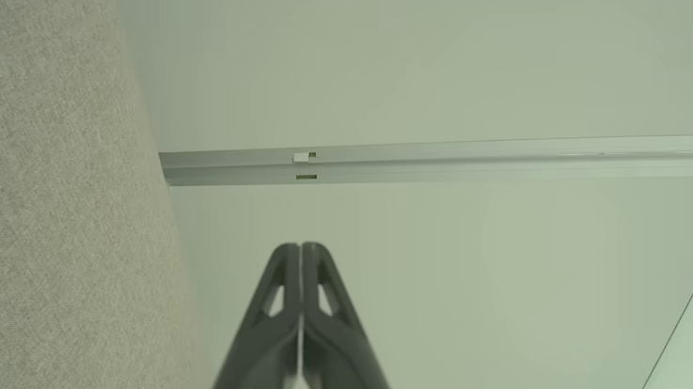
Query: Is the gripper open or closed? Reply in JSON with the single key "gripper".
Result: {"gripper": "closed"}
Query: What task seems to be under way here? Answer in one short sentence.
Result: No clear task is under way, as the gripper is holding nothing and no objects to handle are in view.
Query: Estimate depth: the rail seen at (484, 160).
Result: 68.8 centimeters
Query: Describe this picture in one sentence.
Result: A dark two-fingered gripper is in front of smooth pale greenish panels split by a long metallic strip with small slots, with a speckled beige surface along the left side.
